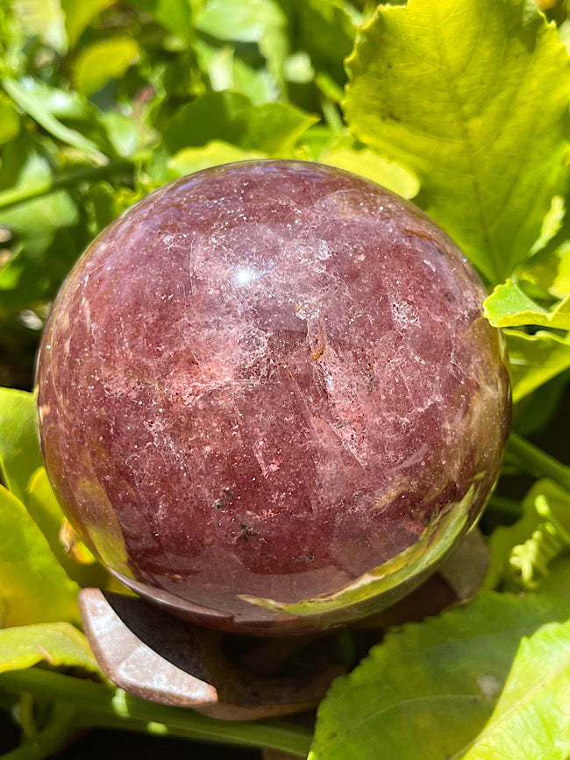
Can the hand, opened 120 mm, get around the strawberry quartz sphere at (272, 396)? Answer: Yep.
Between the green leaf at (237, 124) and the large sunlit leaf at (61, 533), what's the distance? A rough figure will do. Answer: 106 mm.
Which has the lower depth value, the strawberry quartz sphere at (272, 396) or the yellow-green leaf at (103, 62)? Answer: The strawberry quartz sphere.
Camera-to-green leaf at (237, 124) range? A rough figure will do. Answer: 291 mm.
